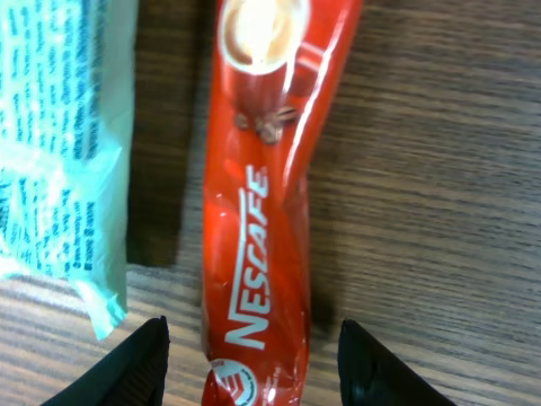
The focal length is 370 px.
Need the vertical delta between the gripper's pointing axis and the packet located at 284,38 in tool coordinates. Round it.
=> up by 7 cm
